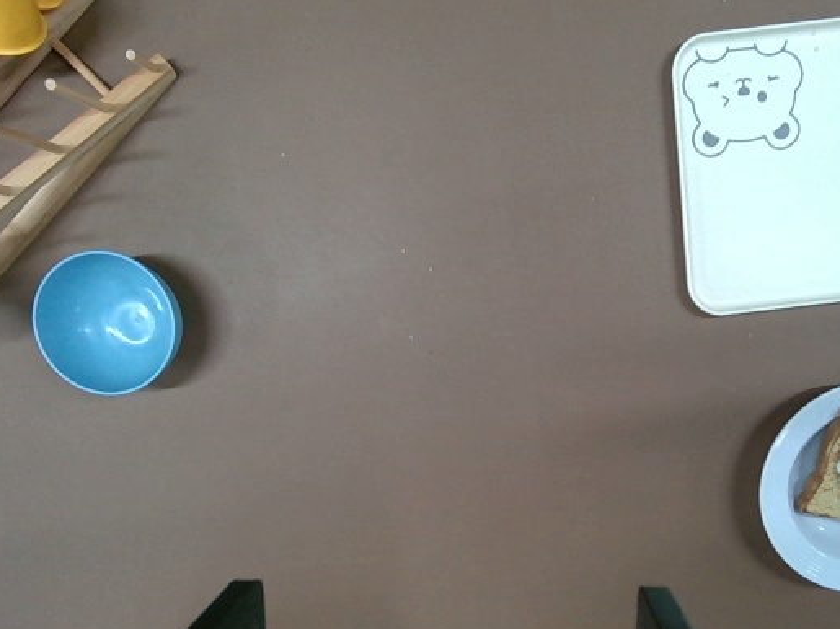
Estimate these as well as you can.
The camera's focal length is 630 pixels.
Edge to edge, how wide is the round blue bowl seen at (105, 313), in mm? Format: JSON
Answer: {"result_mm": 135}
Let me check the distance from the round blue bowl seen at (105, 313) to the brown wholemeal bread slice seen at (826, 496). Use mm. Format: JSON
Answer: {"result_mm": 745}
